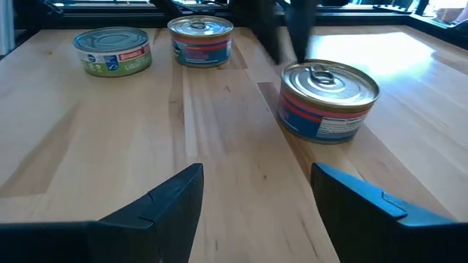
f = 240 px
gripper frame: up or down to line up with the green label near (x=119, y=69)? Up.
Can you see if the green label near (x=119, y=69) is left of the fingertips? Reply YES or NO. YES.
